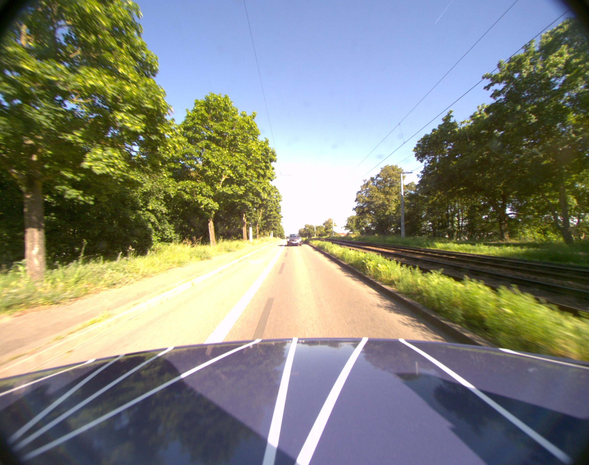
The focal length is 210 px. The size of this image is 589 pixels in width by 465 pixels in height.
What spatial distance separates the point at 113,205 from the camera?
427 inches

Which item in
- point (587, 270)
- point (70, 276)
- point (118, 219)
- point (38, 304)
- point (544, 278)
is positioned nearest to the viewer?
point (38, 304)

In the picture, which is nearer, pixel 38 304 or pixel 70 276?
pixel 38 304

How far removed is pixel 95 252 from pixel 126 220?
2194 millimetres

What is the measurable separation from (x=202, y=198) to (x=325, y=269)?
32.8 ft

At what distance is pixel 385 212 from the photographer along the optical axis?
124 feet

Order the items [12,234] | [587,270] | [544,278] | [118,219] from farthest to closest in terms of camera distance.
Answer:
[118,219], [12,234], [587,270], [544,278]

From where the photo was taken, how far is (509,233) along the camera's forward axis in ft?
79.6

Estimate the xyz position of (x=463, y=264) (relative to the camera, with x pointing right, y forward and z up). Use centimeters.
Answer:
(755, 932, -133)

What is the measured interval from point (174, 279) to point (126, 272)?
6.26 feet

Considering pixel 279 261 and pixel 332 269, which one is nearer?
pixel 332 269

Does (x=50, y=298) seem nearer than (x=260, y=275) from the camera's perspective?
Yes

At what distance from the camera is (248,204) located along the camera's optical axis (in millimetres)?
24722

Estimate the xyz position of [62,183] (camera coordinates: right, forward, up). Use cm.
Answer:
(-777, 689, 170)

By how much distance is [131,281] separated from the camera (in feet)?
22.3

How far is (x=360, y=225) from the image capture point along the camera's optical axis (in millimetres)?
67785

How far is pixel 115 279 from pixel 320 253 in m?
12.5

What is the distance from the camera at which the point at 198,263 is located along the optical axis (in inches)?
446

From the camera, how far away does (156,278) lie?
7.86 m

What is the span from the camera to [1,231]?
7.58 meters

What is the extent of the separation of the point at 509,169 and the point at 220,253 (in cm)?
2064

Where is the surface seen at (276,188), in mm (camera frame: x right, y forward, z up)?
(-2862, 30994, 6959)

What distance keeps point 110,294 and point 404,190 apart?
42.0 meters
